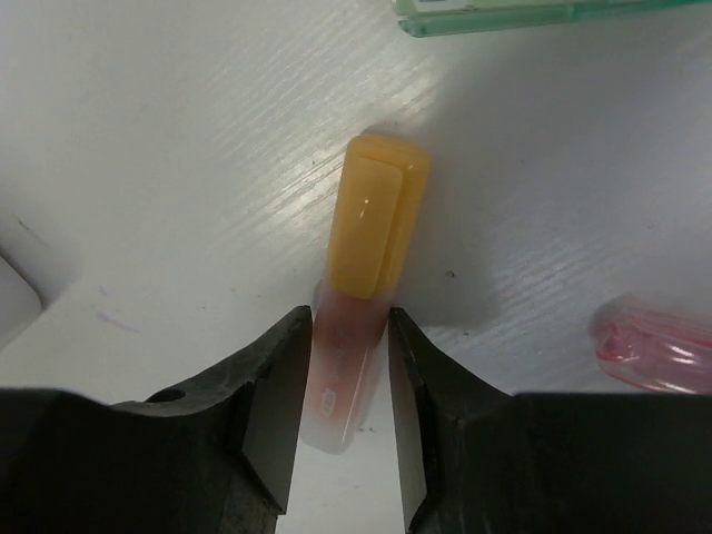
For the point at x=376, y=152 versus the point at x=177, y=208, the deeper object is the point at x=177, y=208.
The point at x=210, y=95 lies at roughly 131 mm from the camera.
The straight-line distance between the point at x=210, y=95 and the point at x=339, y=409 is 114 mm.
The 3D distance between the point at x=274, y=511 and the point at x=238, y=447 comes to 39 mm.
From where the picture was taken, the point at x=238, y=447 is about 70 mm away.
The depth at the point at x=274, y=511 is 98 mm.
